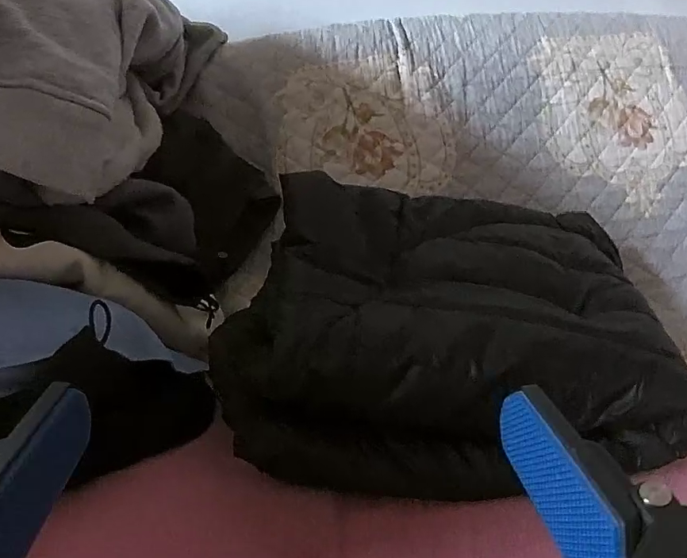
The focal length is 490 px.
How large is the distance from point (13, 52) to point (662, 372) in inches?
15.15

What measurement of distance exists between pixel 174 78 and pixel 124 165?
193 mm

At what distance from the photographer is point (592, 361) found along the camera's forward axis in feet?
0.72

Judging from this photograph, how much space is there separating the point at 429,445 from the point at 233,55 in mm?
474

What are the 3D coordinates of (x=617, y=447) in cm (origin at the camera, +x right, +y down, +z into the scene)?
(14.5, 9.0, 21.9)

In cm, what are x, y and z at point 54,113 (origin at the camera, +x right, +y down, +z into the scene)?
(-15.5, -8.8, 22.2)

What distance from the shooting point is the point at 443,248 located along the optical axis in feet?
0.99

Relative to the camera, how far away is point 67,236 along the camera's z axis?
28.8 centimetres

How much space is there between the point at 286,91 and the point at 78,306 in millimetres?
344

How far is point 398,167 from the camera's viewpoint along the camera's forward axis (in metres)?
0.48

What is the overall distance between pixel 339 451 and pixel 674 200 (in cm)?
43.2

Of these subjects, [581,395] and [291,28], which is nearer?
[581,395]

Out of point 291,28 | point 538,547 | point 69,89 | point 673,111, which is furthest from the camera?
point 291,28

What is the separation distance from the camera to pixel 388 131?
1.591ft

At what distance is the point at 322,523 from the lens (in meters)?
0.24

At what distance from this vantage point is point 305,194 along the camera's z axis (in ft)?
0.94

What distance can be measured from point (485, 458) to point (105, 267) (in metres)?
0.27

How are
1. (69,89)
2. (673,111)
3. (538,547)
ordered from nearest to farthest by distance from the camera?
1. (538,547)
2. (69,89)
3. (673,111)

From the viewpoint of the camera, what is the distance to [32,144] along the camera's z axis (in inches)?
8.34

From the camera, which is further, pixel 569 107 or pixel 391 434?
pixel 569 107

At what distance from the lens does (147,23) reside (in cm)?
31.1

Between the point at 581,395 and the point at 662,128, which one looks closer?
the point at 581,395

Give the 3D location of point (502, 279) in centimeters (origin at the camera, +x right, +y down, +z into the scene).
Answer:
(9.3, 0.1, 27.8)
